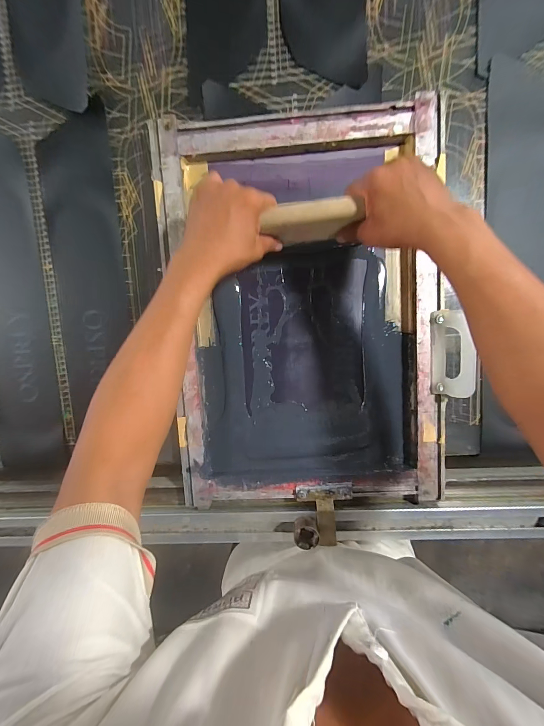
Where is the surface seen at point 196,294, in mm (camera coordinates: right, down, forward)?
(-74, -67, 300)

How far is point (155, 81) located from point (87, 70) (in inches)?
3.78

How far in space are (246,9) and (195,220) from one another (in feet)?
1.182

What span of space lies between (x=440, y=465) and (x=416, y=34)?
606 mm

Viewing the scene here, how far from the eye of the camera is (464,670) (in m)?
0.177

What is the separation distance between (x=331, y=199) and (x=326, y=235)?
0.061 meters

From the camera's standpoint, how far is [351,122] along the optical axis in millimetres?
408

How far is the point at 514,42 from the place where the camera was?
407 millimetres

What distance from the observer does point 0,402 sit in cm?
51.3

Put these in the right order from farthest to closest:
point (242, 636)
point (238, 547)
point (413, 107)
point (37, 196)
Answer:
point (238, 547), point (37, 196), point (413, 107), point (242, 636)

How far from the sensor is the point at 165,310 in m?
0.294

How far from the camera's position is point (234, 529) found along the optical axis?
51.5 cm

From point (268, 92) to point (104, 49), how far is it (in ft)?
0.809

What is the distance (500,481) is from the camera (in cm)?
48.0

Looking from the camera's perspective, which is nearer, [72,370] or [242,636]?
[242,636]

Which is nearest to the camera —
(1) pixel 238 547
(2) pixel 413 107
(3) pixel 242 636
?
(3) pixel 242 636

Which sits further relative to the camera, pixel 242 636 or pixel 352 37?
pixel 352 37

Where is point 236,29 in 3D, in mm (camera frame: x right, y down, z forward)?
(-50, -466, 426)

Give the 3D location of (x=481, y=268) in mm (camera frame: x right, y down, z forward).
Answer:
(180, -82, 263)

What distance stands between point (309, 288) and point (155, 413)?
0.292 meters

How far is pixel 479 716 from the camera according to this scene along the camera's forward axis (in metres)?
0.158

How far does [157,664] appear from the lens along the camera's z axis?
0.198m

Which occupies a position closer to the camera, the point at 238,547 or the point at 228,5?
the point at 228,5
